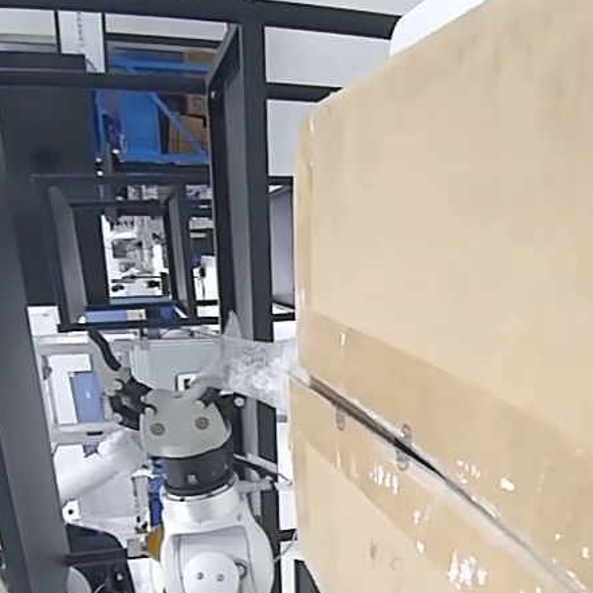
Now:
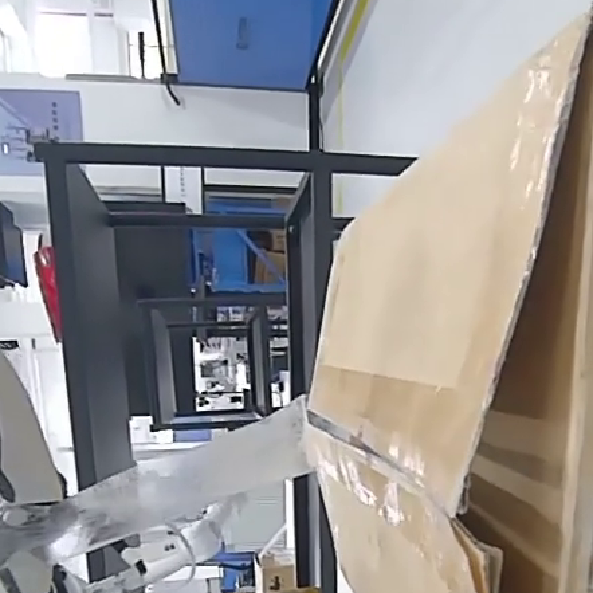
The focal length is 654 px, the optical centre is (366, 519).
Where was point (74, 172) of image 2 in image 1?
out of view
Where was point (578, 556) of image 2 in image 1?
out of view
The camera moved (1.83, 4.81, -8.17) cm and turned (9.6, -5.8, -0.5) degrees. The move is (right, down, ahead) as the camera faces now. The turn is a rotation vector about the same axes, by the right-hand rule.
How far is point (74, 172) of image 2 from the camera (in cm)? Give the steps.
Same point in image 1: out of view, so can't triangulate
Estimated depth ≈ 84.6 cm
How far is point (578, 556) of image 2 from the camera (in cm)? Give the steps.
Same point in image 1: out of view, so can't triangulate
Estimated depth ≈ 16.7 cm
